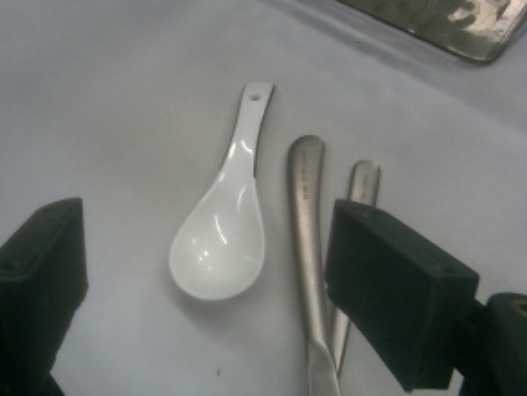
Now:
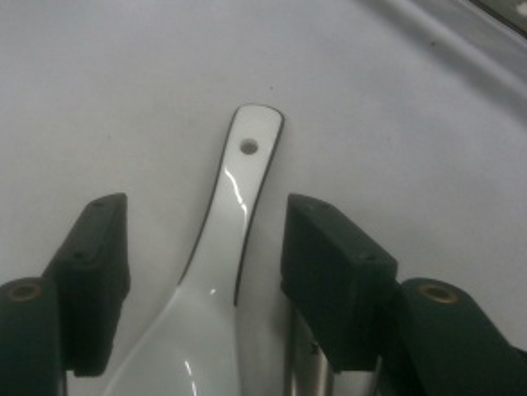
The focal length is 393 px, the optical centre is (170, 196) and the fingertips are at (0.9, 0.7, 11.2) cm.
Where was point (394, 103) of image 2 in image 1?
[340, 73]
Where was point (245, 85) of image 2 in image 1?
[249, 71]
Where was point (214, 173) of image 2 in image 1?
[235, 115]
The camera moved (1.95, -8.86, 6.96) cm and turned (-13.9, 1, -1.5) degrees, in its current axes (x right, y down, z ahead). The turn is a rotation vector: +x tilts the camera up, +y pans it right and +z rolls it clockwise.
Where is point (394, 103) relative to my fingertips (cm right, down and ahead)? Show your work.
Match in image 1: (340, 73)
Lens distortion: small
Corrected for the turn = (340, 73) rotated by (13.9, -1, 1.5) degrees = (356, -36)
Disparity in y = -36 − 103 = -139 px
Pixels from centre = -36 − 196 = -232 px
Depth = (focal length × move down − pixels from centre × move ahead) ÷ disparity = (393 × (-8.86) − (-232) × 6.96) ÷ (-139) = (-3481.98 − (-1614.72)) ÷ (-139) = -1867.26 ÷ (-139) = 13.4 cm
Right of the camera = (x − centre x) × depth ÷ focal length = (394 − 170) × 13.4 ÷ 393 = 7.6 cm
Down from the camera = (y − centre y) × depth ÷ focal length = (103 − 196) × 13.4 ÷ 393 = -3.2 cm
From the fingertips = (right, down, depth) − fingertips = (7.6, -3.2, 13.4) − (0.9, 0.7, 11.2) = (6.7, -3.9, 2.2) cm
Would the fingertips close on that exact spot? no
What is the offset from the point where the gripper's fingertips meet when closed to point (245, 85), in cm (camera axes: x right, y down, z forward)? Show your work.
Match in image 1: (249, 71)
Lens distortion: small
Corrected for the turn = (249, 71) rotated by (13.9, -1, 1.5) degrees = (256, -42)
Disparity in y = -42 − 85 = -127 px
Pixels from centre = -42 − 196 = -238 px
Depth = (focal length × move down − pixels from centre × move ahead) ÷ disparity = (393 × (-8.86) − (-238) × 6.96) ÷ (-127) = (-3481.98 − (-1656.48)) ÷ (-127) = -1825.5 ÷ (-127) = 14.4 cm
Right of the camera = (x − centre x) × depth ÷ focal length = (245 − 170) × 14.4 ÷ 393 = 2.7 cm
Down from the camera = (y − centre y) × depth ÷ focal length = (85 − 196) × 14.4 ÷ 393 = -4.1 cm
From the fingertips = (right, down, depth) − fingertips = (2.7, -4.1, 14.4) − (0.9, 0.7, 11.2) = (1.8, -4.8, 3.2) cm
Would the fingertips close on that exact spot? no
